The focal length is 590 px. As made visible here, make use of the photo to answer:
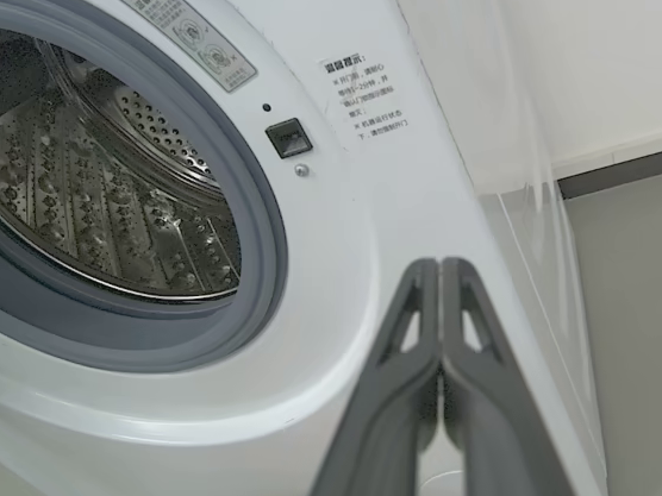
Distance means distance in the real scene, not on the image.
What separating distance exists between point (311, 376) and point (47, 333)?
0.24 metres

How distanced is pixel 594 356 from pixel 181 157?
648mm

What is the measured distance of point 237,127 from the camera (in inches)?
14.89

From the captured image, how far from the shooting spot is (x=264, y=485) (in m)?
0.61

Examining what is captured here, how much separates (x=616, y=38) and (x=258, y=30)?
70.0 cm

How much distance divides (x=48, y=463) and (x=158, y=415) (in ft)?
0.55

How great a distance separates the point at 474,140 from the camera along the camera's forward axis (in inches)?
14.53

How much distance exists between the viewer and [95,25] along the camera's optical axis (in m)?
0.36

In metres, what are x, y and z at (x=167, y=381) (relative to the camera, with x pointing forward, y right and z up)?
(0.569, -0.147, -0.121)

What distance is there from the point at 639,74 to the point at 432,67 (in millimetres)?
676

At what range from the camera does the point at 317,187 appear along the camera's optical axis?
0.39m

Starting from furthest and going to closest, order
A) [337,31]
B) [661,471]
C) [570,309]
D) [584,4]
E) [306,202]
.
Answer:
[584,4] → [570,309] → [661,471] → [306,202] → [337,31]

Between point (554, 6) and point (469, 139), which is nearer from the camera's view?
point (469, 139)

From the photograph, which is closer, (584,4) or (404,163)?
(404,163)

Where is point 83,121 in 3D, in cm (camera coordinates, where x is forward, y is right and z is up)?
(85.7, -33.1, 17.3)

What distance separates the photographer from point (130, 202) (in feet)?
2.84

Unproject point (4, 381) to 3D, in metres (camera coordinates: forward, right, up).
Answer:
(0.624, -0.313, -0.129)

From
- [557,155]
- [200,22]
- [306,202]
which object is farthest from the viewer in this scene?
[557,155]

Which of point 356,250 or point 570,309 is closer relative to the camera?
point 356,250

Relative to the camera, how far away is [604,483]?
1.793ft

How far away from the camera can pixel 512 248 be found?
398mm

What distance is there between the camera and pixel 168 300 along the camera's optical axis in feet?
2.06

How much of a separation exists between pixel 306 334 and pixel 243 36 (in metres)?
0.24
